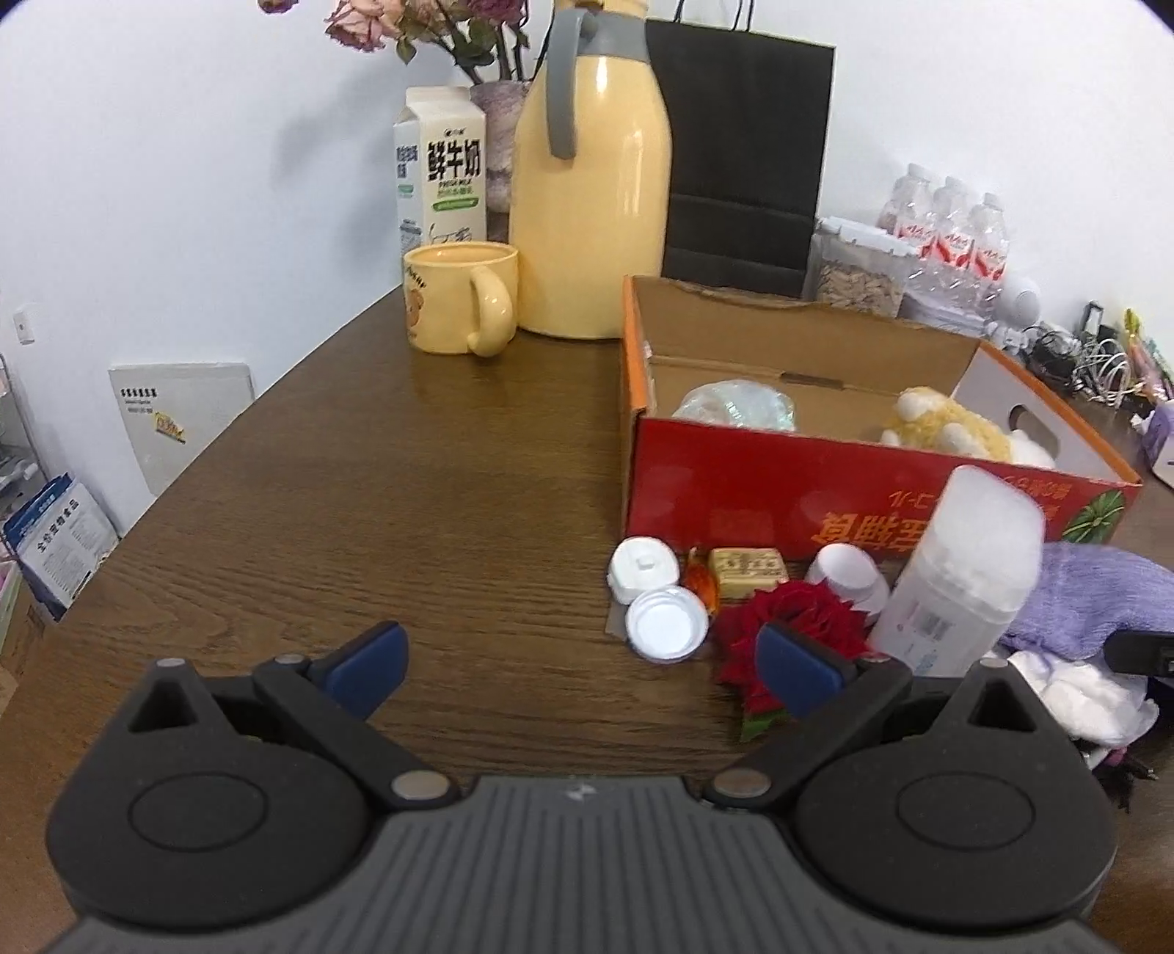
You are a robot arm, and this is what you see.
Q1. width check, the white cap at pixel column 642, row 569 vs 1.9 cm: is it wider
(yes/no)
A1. Yes

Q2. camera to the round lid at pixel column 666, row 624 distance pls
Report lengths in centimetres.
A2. 19.9 cm

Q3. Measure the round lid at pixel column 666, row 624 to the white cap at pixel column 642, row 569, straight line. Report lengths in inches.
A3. 1.1 in

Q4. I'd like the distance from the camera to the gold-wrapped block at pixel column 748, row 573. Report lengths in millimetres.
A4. 225 mm

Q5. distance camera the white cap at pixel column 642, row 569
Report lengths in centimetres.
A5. 21.9 cm

